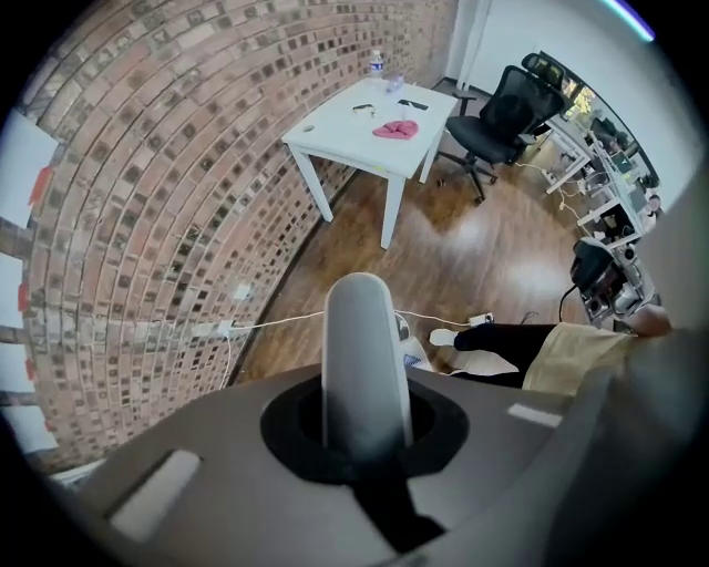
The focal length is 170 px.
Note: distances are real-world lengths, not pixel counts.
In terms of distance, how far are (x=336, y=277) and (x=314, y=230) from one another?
41.1 centimetres

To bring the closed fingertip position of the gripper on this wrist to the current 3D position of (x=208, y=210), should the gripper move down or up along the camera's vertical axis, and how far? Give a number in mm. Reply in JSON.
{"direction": "up", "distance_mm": 305}

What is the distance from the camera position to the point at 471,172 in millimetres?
1179

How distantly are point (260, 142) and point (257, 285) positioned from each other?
2.568 feet

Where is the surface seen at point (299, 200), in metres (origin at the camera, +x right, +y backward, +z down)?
(-0.361, -0.934, -0.466)

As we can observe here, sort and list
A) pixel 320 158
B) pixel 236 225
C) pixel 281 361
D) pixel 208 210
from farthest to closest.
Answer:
pixel 281 361
pixel 320 158
pixel 236 225
pixel 208 210

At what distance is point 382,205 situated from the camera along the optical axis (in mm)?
1303

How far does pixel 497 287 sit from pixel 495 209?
739mm

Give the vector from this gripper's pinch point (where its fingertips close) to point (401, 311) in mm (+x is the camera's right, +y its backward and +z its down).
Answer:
(284, -1018, 182)

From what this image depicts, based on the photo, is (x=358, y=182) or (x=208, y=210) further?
(x=358, y=182)

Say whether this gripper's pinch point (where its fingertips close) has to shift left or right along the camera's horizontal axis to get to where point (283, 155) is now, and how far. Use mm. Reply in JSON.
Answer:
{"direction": "left", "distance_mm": 365}

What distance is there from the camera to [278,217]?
85.2cm

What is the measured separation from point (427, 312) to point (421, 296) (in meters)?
0.123

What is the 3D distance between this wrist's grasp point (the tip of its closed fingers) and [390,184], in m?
0.644

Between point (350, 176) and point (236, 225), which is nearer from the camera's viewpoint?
point (236, 225)

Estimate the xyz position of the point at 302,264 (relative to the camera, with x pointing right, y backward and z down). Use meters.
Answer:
(-0.432, -1.247, -0.105)

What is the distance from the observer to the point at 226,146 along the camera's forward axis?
1.326ft

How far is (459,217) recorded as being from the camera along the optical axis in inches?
48.97

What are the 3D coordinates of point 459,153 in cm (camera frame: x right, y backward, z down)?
(107.0, -140.0, -133.9)

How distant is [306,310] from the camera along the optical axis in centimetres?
117.6

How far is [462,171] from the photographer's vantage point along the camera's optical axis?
1.219 metres

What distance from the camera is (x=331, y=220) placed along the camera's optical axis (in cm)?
130.3

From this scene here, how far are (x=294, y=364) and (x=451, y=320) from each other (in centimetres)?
117.9

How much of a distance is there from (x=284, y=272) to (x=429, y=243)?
1.108 metres

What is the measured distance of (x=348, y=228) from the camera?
1.280m

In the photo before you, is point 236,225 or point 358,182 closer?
point 236,225

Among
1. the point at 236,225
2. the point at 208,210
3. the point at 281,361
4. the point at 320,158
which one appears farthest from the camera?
the point at 281,361
